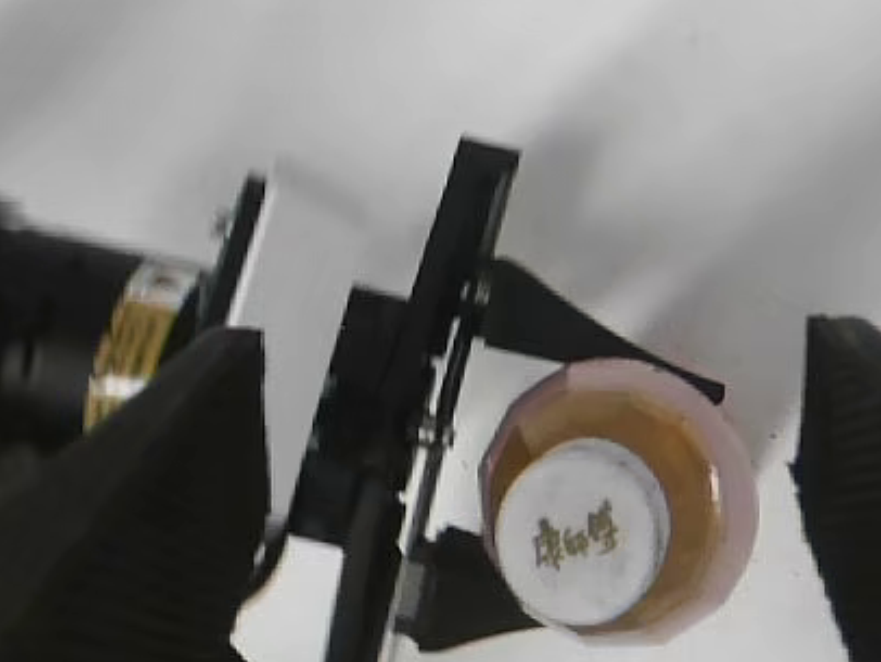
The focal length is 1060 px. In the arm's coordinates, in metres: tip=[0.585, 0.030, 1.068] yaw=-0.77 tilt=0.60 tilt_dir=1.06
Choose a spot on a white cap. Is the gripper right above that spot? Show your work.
White cap: at (582, 522)
Where the gripper would land: (622, 367)
Gap right in the image: about -0.003 m
Gap up in the image: about -0.025 m
Image right, in the arm's axes = (cos(yaw), sin(yaw)) = (cos(-0.77), sin(-0.77)) = (0.718, -0.696)
Image up, in the arm's axes = (-sin(yaw), cos(yaw)) = (0.696, 0.718)
Move = gap right * image right + gap up * image up = -0.003 * (0.718, -0.696) + (-0.025) * (0.696, 0.718) = (-0.020, -0.016) m
New position = tip + move = (0.585, 0.030) + (-0.020, -0.016) = (0.565, 0.014) m
Distance to move = sqrt((-0.020)^2 + (-0.016)^2) = 0.026 m
Lined up (within 0.02 m)? 0.026 >= 0.02, so no
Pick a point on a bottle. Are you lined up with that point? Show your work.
Bottle: at (617, 478)
Where the gripper would land: (622, 367)
Gap right in the image: about 0.003 m
Gap up in the image: about -0.018 m
Image right, in the arm's axes = (cos(yaw), sin(yaw)) = (cos(-0.77), sin(-0.77)) = (0.718, -0.696)
Image up, in the arm's axes = (-sin(yaw), cos(yaw)) = (0.696, 0.718)
Move = gap right * image right + gap up * image up = 0.003 * (0.718, -0.696) + (-0.018) * (0.696, 0.718) = (-0.010, -0.015) m
New position = tip + move = (0.585, 0.030) + (-0.010, -0.015) = (0.575, 0.015) m
Distance to move = sqrt((-0.010)^2 + (-0.015)^2) = 0.018 m
Lined up (within 0.02 m)? 0.018 < 0.02, so yes
